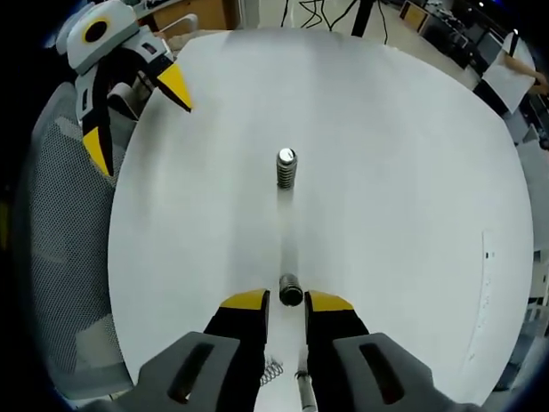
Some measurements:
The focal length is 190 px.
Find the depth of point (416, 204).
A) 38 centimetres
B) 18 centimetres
B) 18 centimetres
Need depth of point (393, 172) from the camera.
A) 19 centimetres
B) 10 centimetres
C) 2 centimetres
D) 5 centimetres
A) 19 centimetres
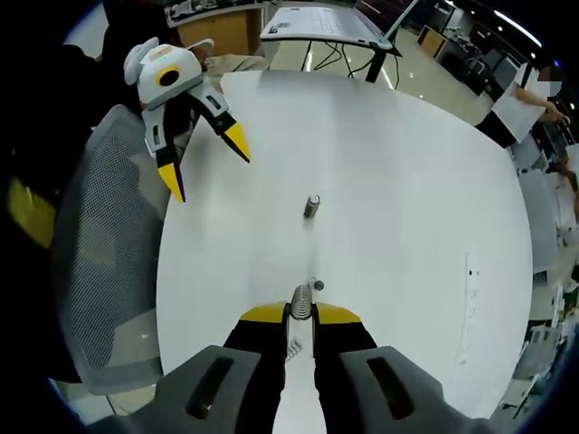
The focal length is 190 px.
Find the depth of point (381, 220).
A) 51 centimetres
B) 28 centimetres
B) 28 centimetres
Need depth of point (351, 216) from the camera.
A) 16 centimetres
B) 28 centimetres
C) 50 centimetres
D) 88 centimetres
B) 28 centimetres
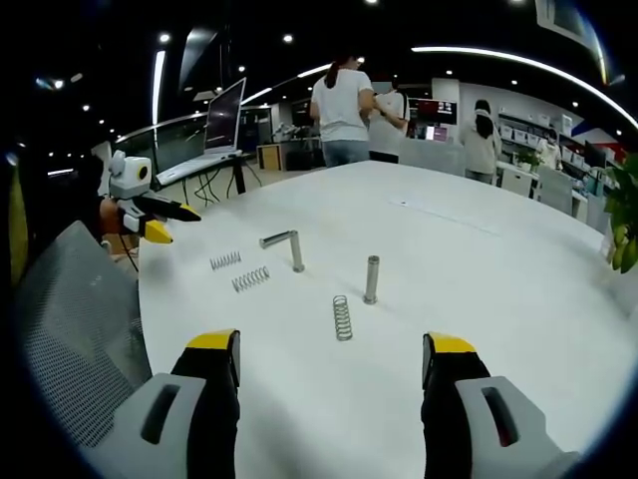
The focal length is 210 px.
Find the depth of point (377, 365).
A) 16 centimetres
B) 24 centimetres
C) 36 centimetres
A) 16 centimetres
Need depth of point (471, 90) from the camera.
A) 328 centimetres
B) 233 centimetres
A) 328 centimetres
